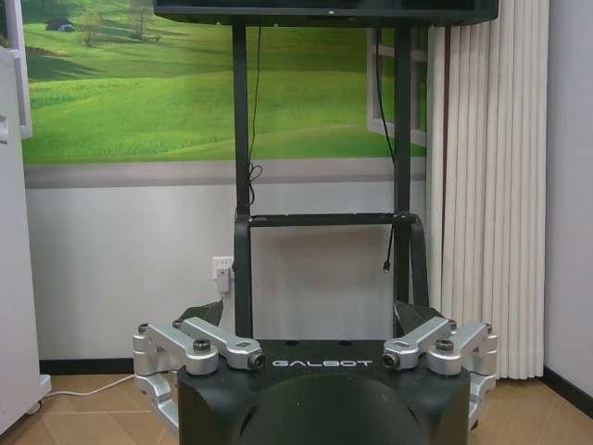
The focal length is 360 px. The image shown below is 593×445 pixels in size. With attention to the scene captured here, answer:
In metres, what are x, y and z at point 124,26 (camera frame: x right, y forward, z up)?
(-0.570, 1.222, 0.678)

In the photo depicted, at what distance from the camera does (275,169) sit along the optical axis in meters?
1.28

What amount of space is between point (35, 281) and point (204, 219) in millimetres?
649

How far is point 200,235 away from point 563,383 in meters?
1.29

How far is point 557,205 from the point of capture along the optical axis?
1.15 metres

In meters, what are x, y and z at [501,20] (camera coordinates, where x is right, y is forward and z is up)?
(0.644, 1.107, 0.631)

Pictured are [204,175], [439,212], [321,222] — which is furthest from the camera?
[204,175]

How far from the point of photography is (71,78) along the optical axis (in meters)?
1.23

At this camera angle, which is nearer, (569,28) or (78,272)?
(569,28)

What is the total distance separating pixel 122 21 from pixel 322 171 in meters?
0.85

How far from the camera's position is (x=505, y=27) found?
1108mm

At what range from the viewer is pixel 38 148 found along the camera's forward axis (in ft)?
4.11

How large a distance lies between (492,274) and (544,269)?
0.19 m

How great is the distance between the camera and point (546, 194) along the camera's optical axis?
1.18 meters

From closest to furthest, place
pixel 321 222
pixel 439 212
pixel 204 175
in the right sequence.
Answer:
pixel 321 222 < pixel 439 212 < pixel 204 175

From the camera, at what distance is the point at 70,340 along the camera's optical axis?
1.33 m

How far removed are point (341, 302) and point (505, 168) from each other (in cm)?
70.7

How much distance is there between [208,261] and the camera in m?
1.31

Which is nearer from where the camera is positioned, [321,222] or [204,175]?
[321,222]

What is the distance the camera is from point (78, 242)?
129.2 centimetres

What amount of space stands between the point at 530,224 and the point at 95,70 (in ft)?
5.04

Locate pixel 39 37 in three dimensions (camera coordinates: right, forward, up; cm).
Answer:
(-85.6, 121.8, 63.8)
